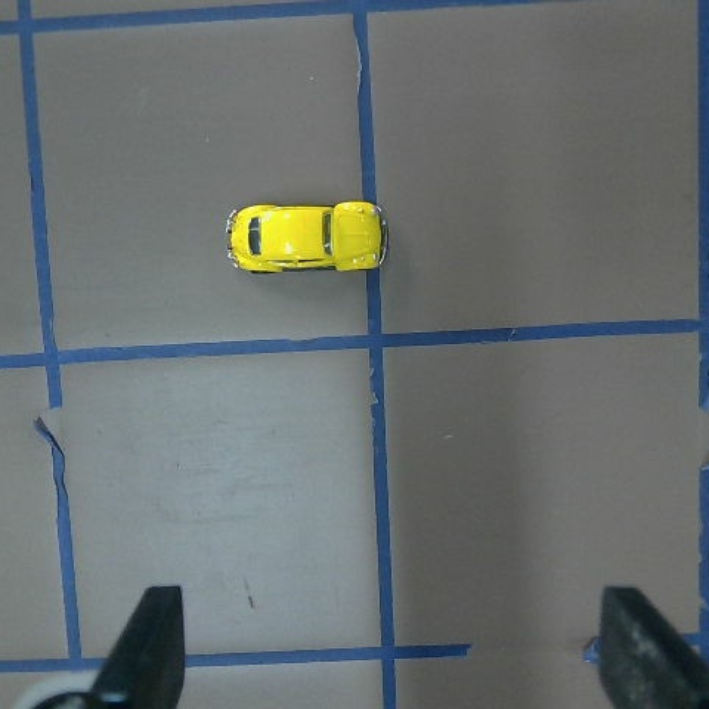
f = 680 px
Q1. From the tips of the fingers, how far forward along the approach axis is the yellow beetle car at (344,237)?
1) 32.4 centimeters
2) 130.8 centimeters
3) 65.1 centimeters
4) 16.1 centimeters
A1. 1) 32.4 centimeters

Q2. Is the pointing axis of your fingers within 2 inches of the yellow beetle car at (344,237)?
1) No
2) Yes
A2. 1) No

